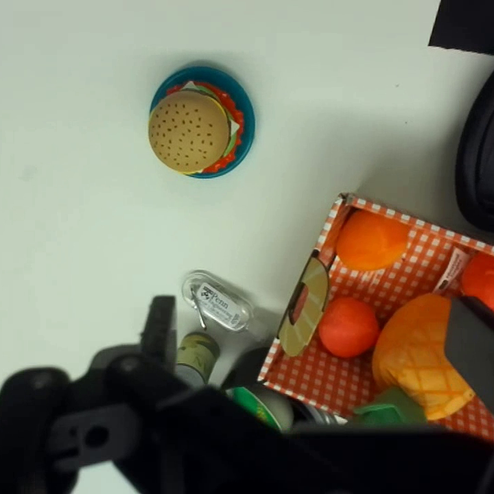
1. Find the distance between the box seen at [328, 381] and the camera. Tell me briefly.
Depth: 0.443 metres.
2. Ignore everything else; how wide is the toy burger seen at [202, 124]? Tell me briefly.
Close to 0.093 metres.
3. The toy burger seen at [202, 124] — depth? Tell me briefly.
About 0.398 metres.
